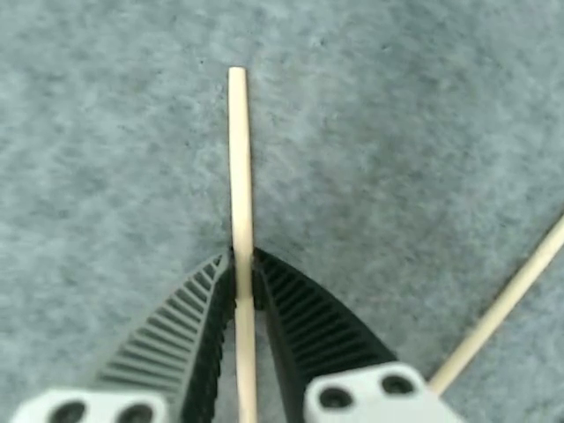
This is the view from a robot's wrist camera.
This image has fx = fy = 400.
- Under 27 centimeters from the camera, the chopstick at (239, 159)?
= yep
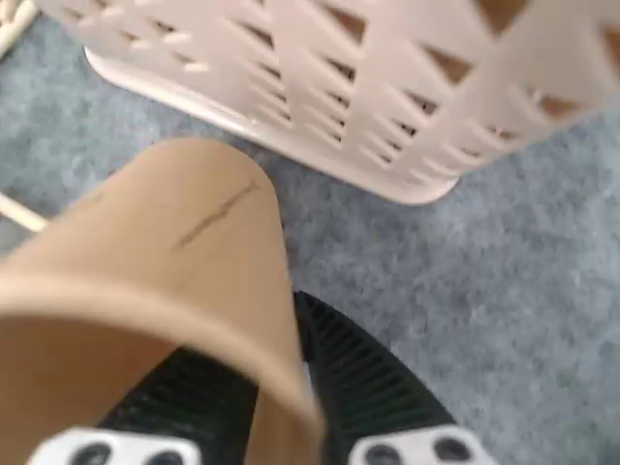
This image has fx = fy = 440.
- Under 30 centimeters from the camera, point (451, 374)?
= yep
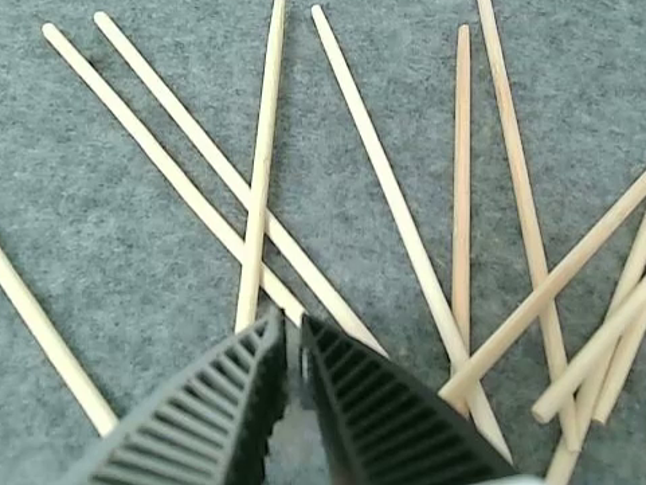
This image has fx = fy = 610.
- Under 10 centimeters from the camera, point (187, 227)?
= nope
